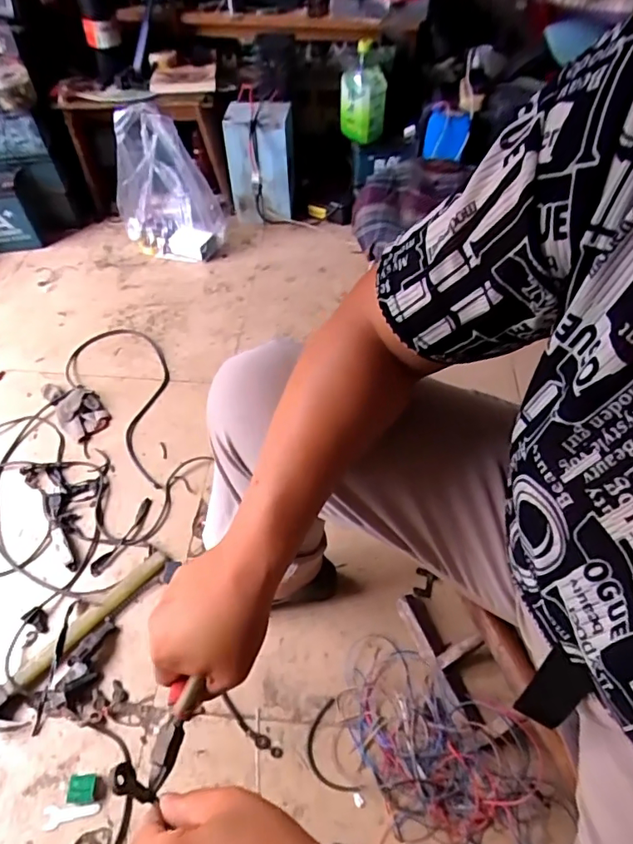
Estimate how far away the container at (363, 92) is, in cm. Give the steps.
Edge pixels: (366, 39), (361, 145)
Real span ≈ 26.3 cm
Span in pixels = √((366 - 361)² + (145 - 39)²) = 106 px
Focal length ≈ 520 px
Distance from the camera = focal length · real span / span in pixels = 520 · 26.3 / 106 = 129.0 cm
